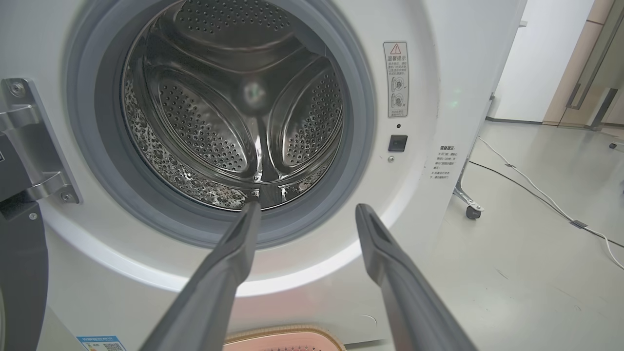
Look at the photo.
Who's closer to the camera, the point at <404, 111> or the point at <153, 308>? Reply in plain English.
Of the point at <404, 111> and the point at <153, 308>, the one in front from the camera's view is the point at <404, 111>.
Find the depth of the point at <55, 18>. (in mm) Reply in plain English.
From where the picture was taken, the point at <55, 18> is about 191 mm away.
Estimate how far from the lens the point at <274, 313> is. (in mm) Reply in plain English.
Measured from the camera, the point at <274, 313> is 426 mm away.
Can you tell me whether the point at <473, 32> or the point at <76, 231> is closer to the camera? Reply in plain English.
Of the two, the point at <473, 32> and the point at <76, 231>, the one nearest the camera is the point at <473, 32>.
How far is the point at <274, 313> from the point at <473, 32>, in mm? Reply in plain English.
Straight-line distance, the point at <274, 313> to the point at <473, 32>: 486 mm.
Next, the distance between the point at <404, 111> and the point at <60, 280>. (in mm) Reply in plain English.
Measured in 3D, the distance from the point at <404, 111> to the point at <60, 280> is 512 mm.
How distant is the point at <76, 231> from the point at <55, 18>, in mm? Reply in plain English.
A string stretched from the point at <55, 18> to the point at <76, 231> would measure 234 mm.
